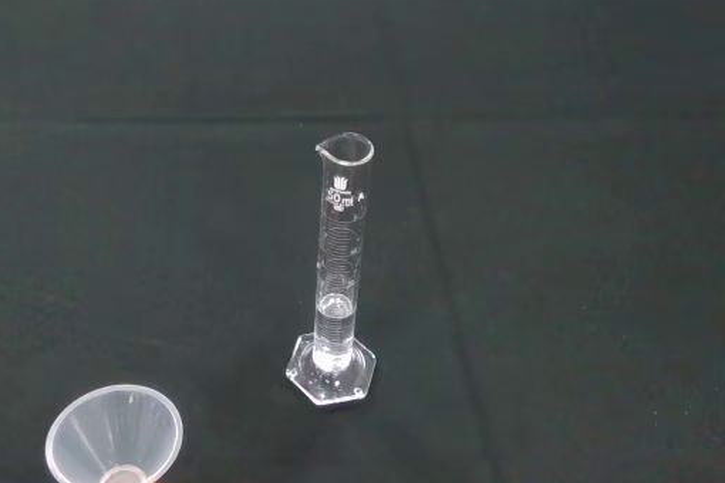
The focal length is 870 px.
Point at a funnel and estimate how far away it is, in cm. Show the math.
Location: (117, 443)
Edge pixels: (46, 439), (181, 439)
Apparent span = 181 - 46 = 135 px
Real span ≈ 6.3 cm
Depth = focal length * real span / apparent span = 870 * 6.3 / 135 = 40.6 cm
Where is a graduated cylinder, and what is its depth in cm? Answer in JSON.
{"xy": [339, 270], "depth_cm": 51.8}
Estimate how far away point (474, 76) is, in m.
0.860
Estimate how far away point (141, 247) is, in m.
0.679
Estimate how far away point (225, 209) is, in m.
0.713
